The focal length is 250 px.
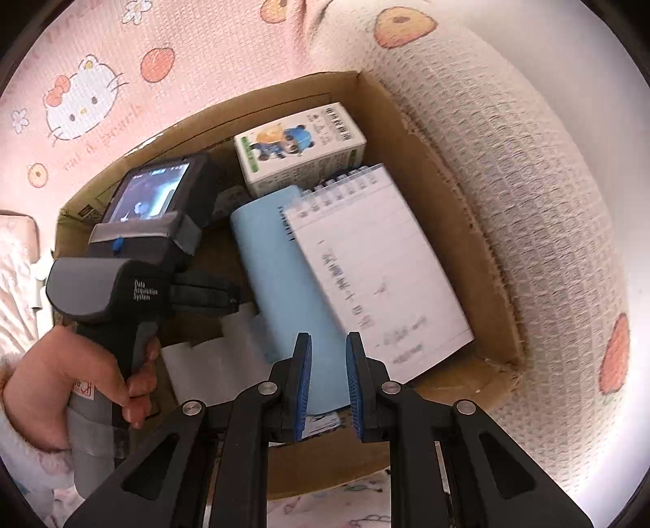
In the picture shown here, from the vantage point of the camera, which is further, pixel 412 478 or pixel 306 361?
pixel 306 361

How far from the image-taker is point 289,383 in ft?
0.273

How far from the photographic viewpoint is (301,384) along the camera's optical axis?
85 millimetres

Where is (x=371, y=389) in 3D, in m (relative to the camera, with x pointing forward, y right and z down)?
(0.079, 0.016, 0.040)

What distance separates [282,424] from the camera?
6.6 centimetres

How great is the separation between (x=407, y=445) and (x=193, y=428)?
2.40 inches

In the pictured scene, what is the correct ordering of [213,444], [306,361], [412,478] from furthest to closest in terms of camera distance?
[306,361], [213,444], [412,478]

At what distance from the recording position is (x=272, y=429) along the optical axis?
65mm

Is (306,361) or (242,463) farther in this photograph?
(306,361)

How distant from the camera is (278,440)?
6.6cm

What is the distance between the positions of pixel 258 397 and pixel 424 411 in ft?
0.173

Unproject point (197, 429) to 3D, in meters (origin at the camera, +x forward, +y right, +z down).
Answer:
(0.056, -0.038, 0.046)

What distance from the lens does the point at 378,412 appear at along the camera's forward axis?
7.1 cm

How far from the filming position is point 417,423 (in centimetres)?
5.9

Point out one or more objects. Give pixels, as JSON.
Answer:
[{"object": "tubes", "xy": [194, 362]}, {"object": "cardboard box", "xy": [478, 271]}, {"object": "pale blue pack", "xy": [284, 284]}, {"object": "spiral notepad", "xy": [378, 276]}]

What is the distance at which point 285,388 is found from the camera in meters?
0.082
